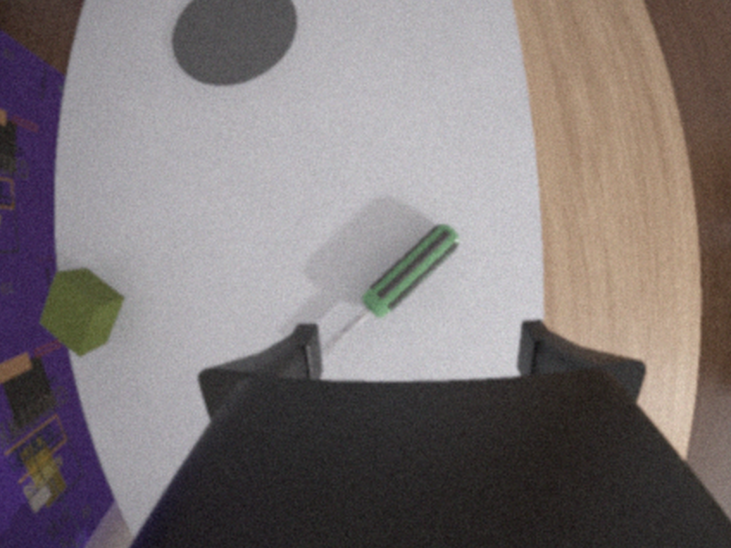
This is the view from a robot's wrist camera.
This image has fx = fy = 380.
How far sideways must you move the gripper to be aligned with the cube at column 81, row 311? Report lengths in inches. 8.2 left
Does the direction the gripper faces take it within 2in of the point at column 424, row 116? no
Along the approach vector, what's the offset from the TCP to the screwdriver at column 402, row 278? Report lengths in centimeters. 10.9
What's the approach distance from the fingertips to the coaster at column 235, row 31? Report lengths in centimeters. 13.6
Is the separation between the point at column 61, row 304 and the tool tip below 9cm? no
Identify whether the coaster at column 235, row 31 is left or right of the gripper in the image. left
